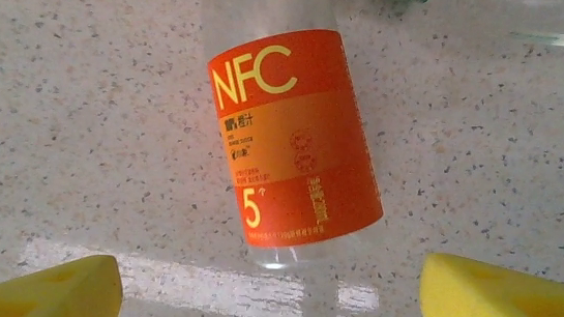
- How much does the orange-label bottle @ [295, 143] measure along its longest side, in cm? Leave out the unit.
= 7.4
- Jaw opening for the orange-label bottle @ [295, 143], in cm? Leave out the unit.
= 5.2
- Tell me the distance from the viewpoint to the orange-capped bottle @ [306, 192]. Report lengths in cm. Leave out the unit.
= 14.3
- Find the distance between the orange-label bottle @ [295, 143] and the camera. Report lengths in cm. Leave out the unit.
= 14.4
